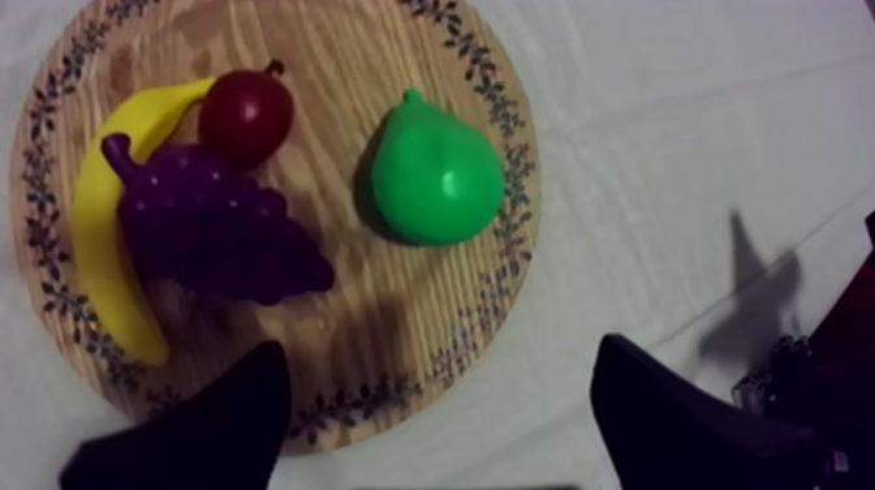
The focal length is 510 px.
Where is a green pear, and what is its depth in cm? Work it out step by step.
Pixel: (434, 176)
Edge pixels: (378, 145), (492, 217)
Span in the image = sqrt((492 - 378)^2 + (217 - 145)^2) = 135 px
Actual span ≈ 7.0 cm
Distance from the camera = focal length * actual span / span in the image = 510 * 7.0 / 135 = 26.4 cm
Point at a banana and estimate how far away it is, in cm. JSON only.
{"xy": [97, 248], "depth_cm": 20.6}
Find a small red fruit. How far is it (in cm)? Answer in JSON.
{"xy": [246, 115], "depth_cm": 22.7}
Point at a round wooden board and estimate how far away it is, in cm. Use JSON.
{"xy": [389, 326], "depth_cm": 29.2}
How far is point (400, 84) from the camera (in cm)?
30.1
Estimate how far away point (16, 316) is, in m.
0.224
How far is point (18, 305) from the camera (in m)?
0.225
